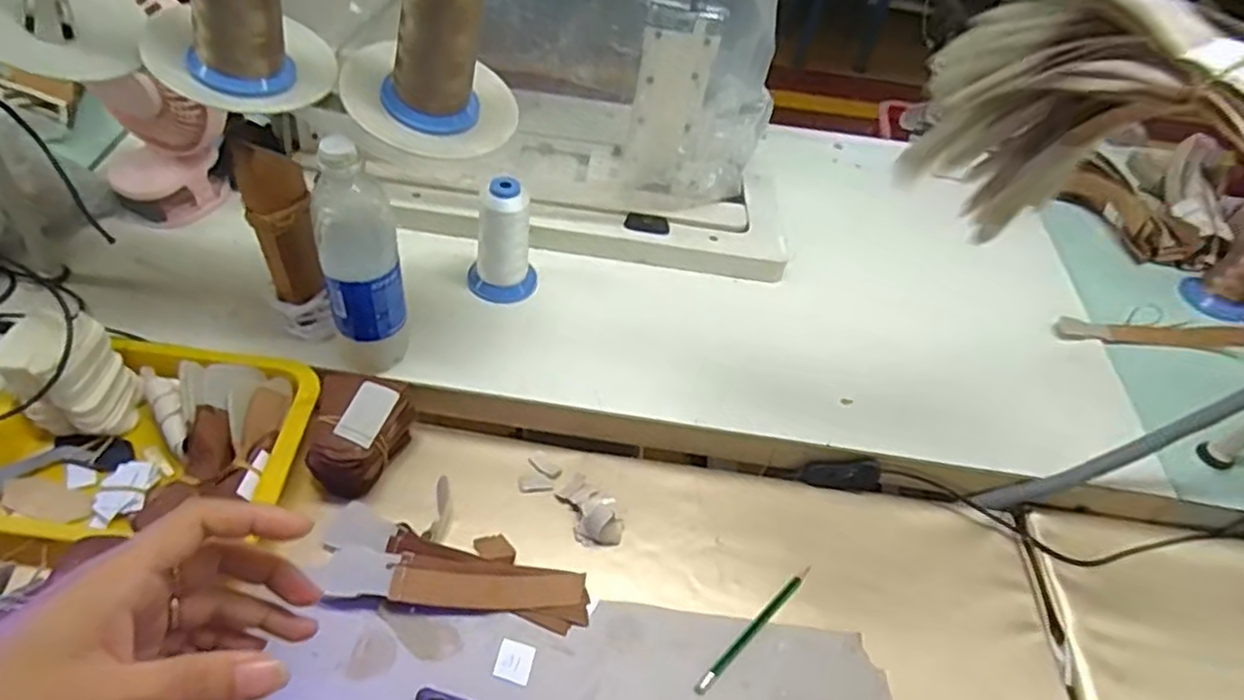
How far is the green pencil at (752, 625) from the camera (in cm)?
52.7
